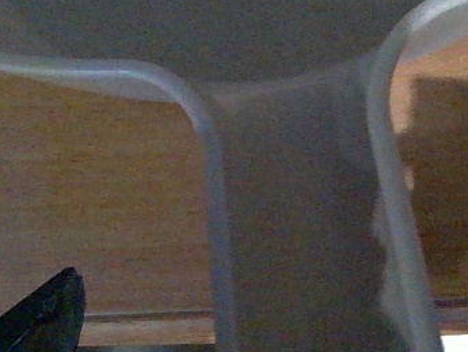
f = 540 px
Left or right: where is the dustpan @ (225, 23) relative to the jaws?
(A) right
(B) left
(B) left
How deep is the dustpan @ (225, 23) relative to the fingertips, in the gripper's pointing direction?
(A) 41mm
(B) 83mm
(B) 83mm
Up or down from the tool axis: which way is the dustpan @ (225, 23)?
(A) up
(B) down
(A) up
